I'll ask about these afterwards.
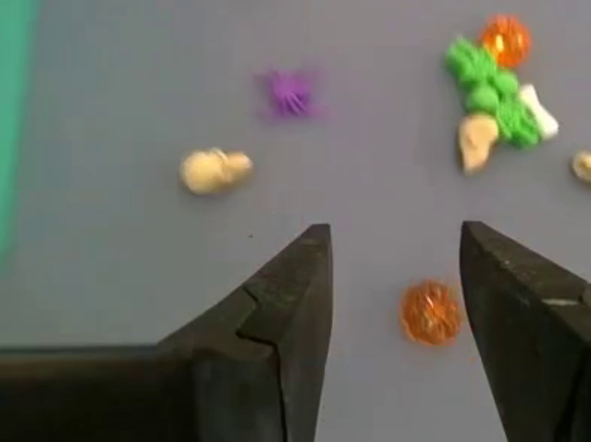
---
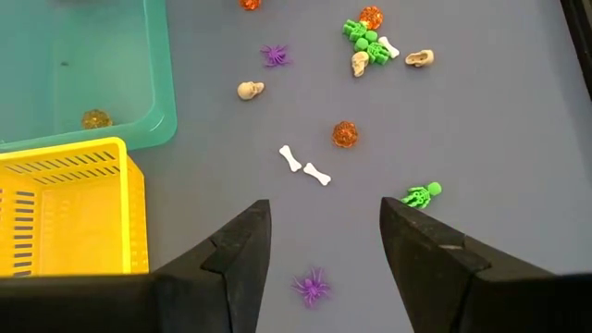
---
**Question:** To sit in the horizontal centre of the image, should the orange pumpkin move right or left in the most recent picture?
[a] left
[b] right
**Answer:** [b] right

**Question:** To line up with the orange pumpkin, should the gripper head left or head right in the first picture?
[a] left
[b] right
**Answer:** [b] right

